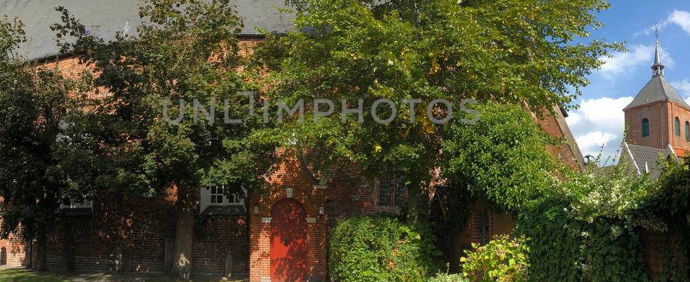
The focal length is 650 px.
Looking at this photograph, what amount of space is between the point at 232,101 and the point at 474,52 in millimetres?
6425

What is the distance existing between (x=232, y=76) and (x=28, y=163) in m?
6.38

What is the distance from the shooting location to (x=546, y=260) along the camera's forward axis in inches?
362

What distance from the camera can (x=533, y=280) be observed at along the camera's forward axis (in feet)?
31.4

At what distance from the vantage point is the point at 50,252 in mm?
21954

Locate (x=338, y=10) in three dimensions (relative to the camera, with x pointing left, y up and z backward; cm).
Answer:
(13, 270, -1346)

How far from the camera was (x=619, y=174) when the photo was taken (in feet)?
27.1

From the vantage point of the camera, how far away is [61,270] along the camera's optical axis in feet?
68.8

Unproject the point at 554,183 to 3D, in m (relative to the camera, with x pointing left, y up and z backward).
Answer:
(-3.01, -0.60, -9.57)

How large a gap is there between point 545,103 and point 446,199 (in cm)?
311

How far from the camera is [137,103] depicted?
15.7m

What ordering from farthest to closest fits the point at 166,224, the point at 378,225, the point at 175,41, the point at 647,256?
the point at 166,224 → the point at 175,41 → the point at 378,225 → the point at 647,256

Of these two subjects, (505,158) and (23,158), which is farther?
(23,158)

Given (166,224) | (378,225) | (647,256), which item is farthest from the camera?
(166,224)

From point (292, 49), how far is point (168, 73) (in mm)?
3096

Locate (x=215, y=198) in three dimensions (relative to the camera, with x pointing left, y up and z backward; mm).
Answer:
(4006, -1758, -20187)

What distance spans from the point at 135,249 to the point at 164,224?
1.29m

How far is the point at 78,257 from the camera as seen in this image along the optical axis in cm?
2124

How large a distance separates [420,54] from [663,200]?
20.9 ft

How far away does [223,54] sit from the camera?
55.9 feet

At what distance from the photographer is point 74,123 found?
16464 millimetres

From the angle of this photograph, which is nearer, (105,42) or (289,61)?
(289,61)

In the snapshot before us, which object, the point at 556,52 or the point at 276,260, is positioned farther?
the point at 276,260
